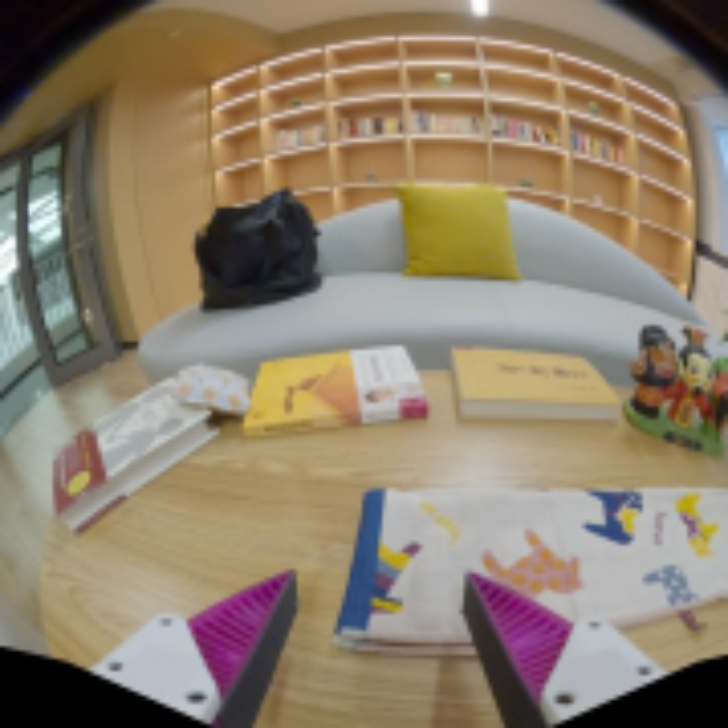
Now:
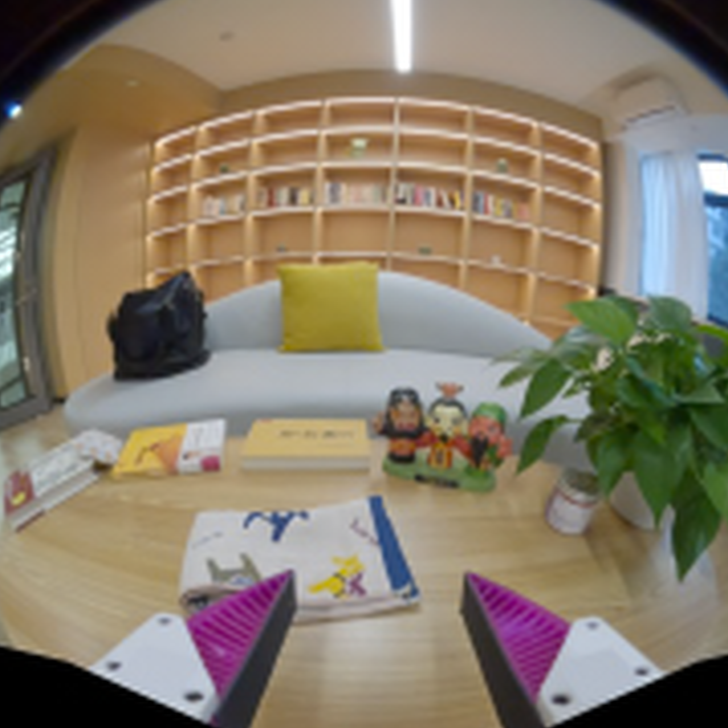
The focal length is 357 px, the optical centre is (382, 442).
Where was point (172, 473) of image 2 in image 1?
[352, 424]
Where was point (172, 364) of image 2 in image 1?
[279, 288]
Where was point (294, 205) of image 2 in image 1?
[381, 134]
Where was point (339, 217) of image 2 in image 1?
[432, 147]
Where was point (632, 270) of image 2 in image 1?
[723, 229]
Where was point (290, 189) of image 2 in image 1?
[374, 119]
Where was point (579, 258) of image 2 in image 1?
[674, 209]
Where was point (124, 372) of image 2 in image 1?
[215, 301]
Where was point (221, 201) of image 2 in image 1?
[297, 133]
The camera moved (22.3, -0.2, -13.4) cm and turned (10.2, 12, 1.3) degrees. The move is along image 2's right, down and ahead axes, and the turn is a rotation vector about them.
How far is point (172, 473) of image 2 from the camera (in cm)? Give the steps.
Same point in image 1: (352, 424)
Lens distortion: too large to triangulate
Estimated depth ~ 49.2 cm
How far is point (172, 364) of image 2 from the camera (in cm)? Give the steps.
Same point in image 1: (279, 288)
Lens distortion: too large to triangulate
Estimated depth ~ 102.9 cm
